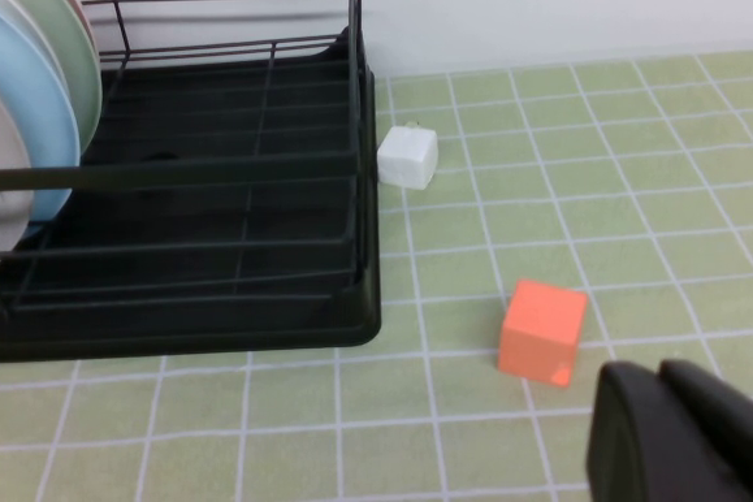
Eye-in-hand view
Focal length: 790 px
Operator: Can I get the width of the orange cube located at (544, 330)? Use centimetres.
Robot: Roughly 3.9 centimetres
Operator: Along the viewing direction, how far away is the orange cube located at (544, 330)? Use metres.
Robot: Roughly 0.409 metres
